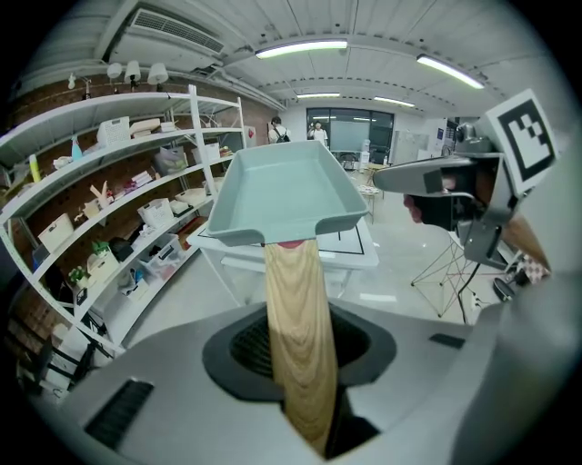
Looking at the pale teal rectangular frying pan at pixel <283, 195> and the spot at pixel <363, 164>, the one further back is the spot at pixel <363, 164>.
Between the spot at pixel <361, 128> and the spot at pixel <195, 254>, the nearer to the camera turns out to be the spot at pixel <195, 254>.
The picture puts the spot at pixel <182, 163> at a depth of 1.10 metres.
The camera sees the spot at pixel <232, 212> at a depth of 0.15 metres.
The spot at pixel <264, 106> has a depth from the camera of 3.60 metres.
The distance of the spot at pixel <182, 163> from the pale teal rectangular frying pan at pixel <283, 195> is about 1.61 metres.
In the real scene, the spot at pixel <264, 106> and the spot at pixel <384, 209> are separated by 4.84 metres, point to point.
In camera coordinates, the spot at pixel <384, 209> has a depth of 2.43 metres.
